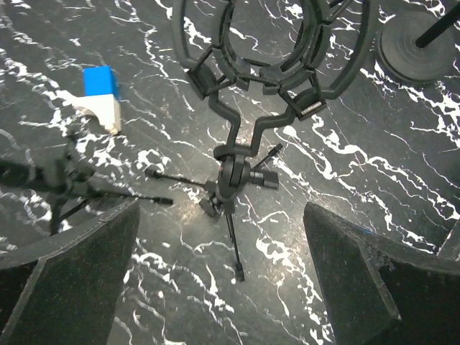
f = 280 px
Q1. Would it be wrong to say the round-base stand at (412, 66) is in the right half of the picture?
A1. No

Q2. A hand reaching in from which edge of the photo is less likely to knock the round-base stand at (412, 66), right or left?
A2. Left

